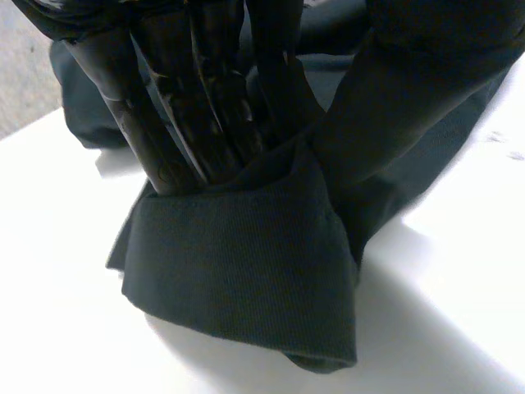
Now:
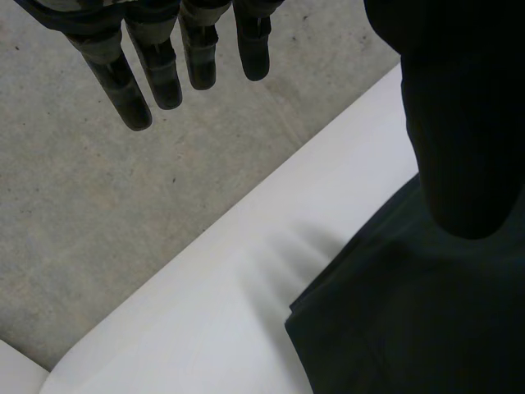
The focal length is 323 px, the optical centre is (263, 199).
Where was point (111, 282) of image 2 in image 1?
out of view
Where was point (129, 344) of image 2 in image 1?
out of view
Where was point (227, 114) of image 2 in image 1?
out of view
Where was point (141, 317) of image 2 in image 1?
out of view
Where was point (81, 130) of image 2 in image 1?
out of view
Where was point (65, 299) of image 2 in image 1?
out of view
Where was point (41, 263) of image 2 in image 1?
out of view
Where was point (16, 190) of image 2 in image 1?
out of view
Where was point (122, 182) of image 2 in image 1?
out of view
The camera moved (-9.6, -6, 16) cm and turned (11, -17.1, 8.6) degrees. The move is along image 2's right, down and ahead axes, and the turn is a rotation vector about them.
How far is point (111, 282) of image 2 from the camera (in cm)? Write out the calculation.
Same point in image 1: out of view, so can't triangulate
Depth: about 53.4 cm
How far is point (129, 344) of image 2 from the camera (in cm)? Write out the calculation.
Same point in image 1: out of view, so can't triangulate
Depth: about 41.5 cm
